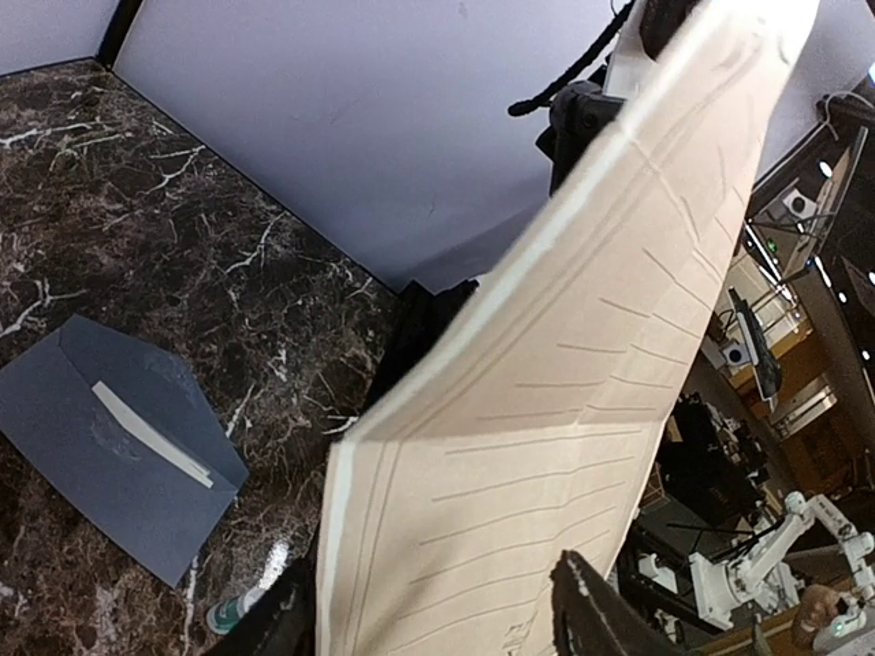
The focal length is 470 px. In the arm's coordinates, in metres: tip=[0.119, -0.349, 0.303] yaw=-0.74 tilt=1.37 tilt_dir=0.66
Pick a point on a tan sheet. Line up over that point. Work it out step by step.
Tan sheet: at (506, 457)
Where the gripper would land: (415, 587)
Offset right in the picture ~ 0.011 m
Offset up in the picture ~ 0.031 m
Picture right, in the arm's axes = (cos(yaw), sin(yaw)) = (cos(-0.74), sin(-0.74)) = (0.738, -0.674)
Picture up, in the arm's axes = (-sin(yaw), cos(yaw)) = (0.674, 0.738)
Move = offset right * picture right + offset up * picture up = 0.011 * (0.738, -0.674) + 0.031 * (0.674, 0.738) = (0.029, 0.015) m
New position = tip + move = (0.119, -0.349) + (0.029, 0.015) = (0.148, -0.334) m
Length of the move = sqrt(0.029**2 + 0.015**2) = 0.033 m
Lined up already (within 0.02 m)? 0.033 >= 0.02, so no
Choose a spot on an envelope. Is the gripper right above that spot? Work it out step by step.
Envelope: at (104, 410)
Where the gripper would land: (415, 587)
Offset right in the picture ~ -0.113 m
Offset up in the picture ~ 0.169 m
Picture right, in the arm's axes = (cos(yaw), sin(yaw)) = (cos(-0.74), sin(-0.74)) = (0.738, -0.674)
Picture up, in the arm's axes = (-sin(yaw), cos(yaw)) = (0.674, 0.738)
Move = offset right * picture right + offset up * picture up = -0.113 * (0.738, -0.674) + 0.169 * (0.674, 0.738) = (0.031, 0.201) m
New position = tip + move = (0.119, -0.349) + (0.031, 0.201) = (0.150, -0.148) m
Length of the move = sqrt(0.031**2 + 0.201**2) = 0.203 m
Lined up (within 0.02 m)? 0.203 >= 0.02, so no
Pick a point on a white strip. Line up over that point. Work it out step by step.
White strip: at (131, 422)
Where the gripper would land: (415, 587)
Offset right in the picture ~ -0.087 m
Offset up in the picture ~ 0.172 m
Picture right, in the arm's axes = (cos(yaw), sin(yaw)) = (cos(-0.74), sin(-0.74)) = (0.738, -0.674)
Picture up, in the arm's axes = (-sin(yaw), cos(yaw)) = (0.674, 0.738)
Move = offset right * picture right + offset up * picture up = -0.087 * (0.738, -0.674) + 0.172 * (0.674, 0.738) = (0.052, 0.186) m
New position = tip + move = (0.119, -0.349) + (0.052, 0.186) = (0.171, -0.163) m
Length of the move = sqrt(0.052**2 + 0.186**2) = 0.193 m
Lined up already (within 0.02 m)? 0.193 >= 0.02, so no
